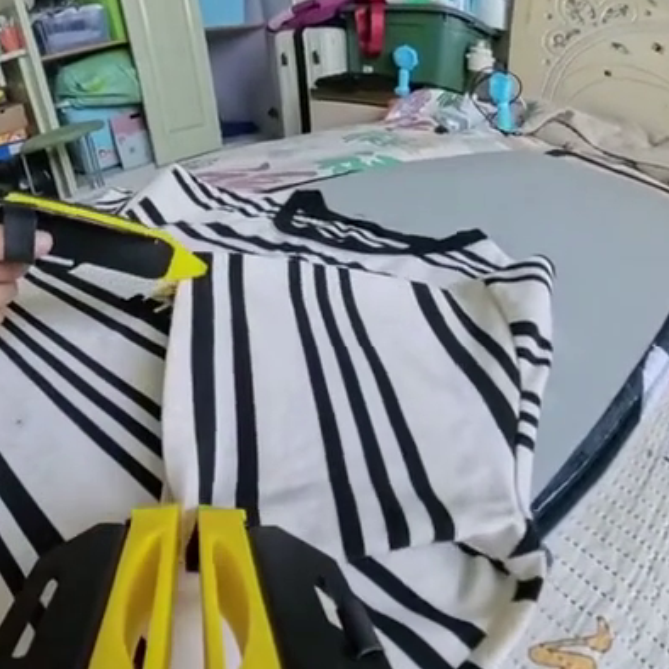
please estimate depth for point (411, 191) 83.6 centimetres
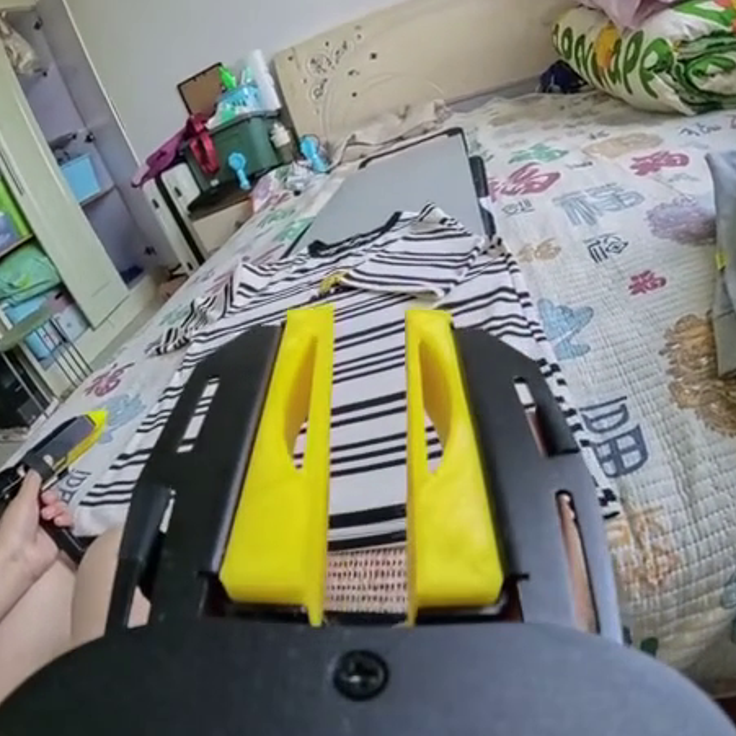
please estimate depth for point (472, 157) 162.3 centimetres
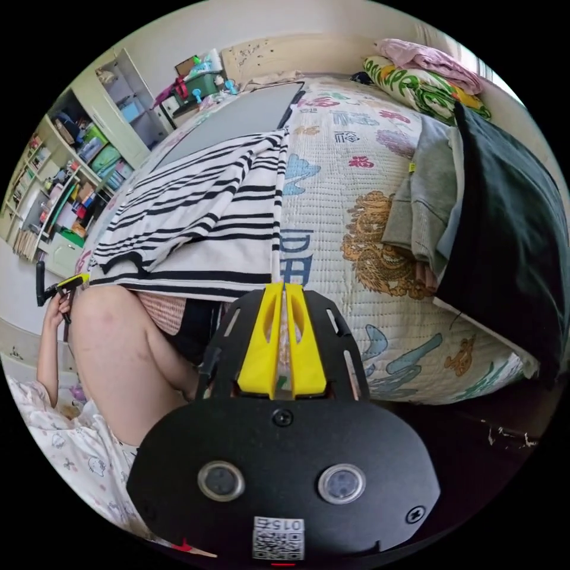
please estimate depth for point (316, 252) 29.3 centimetres
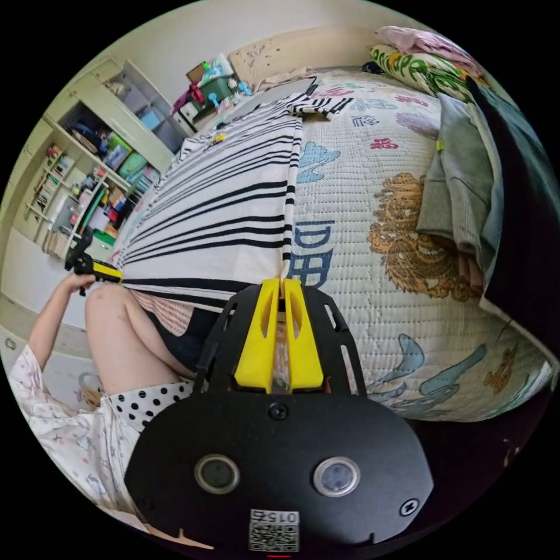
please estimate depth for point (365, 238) 21.5 centimetres
